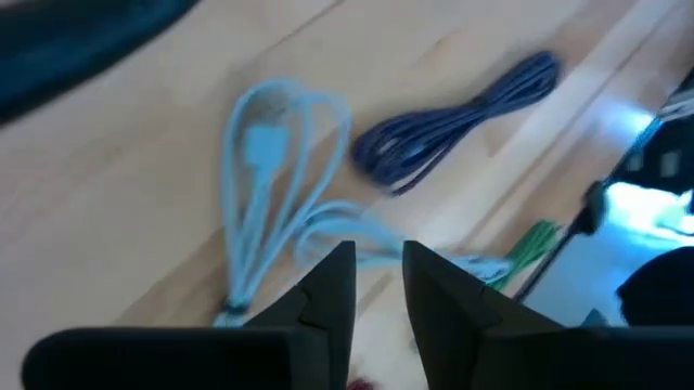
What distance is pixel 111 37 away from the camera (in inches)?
4.31

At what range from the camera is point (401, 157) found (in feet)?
0.60

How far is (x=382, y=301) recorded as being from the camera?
0.712ft

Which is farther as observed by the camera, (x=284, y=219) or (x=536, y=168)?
(x=536, y=168)

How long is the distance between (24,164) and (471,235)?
237 mm

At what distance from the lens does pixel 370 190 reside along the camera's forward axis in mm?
187

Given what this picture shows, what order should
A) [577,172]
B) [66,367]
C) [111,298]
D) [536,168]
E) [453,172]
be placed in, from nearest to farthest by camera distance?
[66,367] → [111,298] → [453,172] → [536,168] → [577,172]

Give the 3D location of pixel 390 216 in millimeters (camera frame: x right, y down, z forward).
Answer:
(24, 10, 200)

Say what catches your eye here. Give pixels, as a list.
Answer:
- pale blue cable (271, 190)

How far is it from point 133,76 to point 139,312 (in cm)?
9.1

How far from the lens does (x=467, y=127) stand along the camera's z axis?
201 millimetres

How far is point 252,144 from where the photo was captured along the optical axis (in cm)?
13.8

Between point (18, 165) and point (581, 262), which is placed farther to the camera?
point (581, 262)

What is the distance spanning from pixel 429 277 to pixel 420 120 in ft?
0.40

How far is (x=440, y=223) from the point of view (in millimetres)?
227

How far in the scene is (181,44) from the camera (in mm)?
122

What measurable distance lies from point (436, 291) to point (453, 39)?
15.9cm

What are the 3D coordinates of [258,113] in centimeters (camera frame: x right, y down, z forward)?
(-3.6, -3.4, 14.0)
